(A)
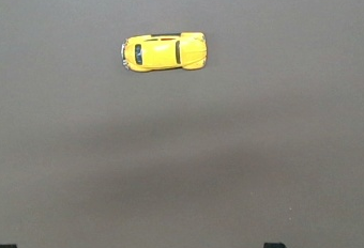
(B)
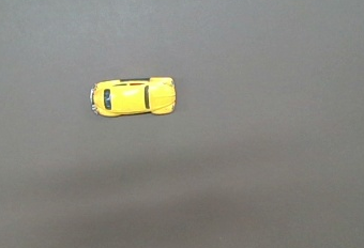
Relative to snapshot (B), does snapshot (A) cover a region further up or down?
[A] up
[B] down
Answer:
B
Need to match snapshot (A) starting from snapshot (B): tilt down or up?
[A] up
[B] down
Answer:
B
